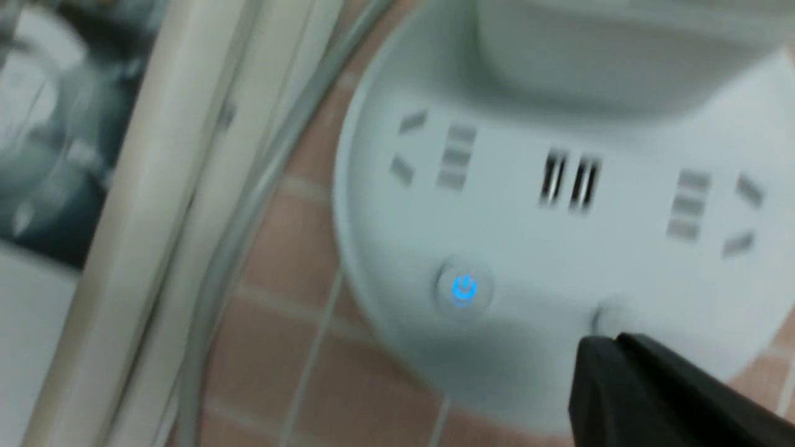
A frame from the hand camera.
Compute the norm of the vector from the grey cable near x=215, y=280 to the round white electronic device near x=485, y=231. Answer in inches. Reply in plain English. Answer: Measured in 3D, the distance from the grey cable near x=215, y=280 to the round white electronic device near x=485, y=231 is 3.7 in.
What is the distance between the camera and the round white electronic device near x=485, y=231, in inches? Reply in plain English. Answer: The camera sees the round white electronic device near x=485, y=231 at a depth of 6.1 in.
